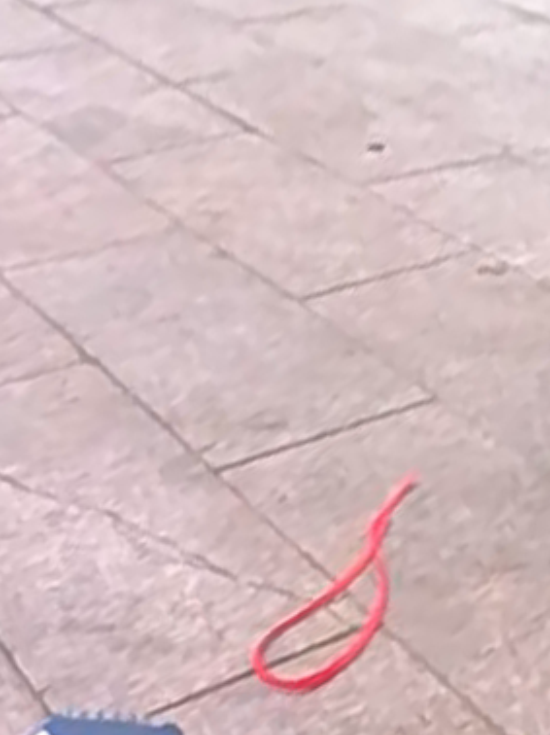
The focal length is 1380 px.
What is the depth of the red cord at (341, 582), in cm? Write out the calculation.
Endpoints: (415, 486), (252, 671)
True span ≈ 22.2 cm
Apparent span = sqrt((415 - 252)^2 + (671 - 486)^2) = 247 px
Distance from the camera = focal length * true span / apparent span = 1380 * 22.2 / 247 = 124.0 cm
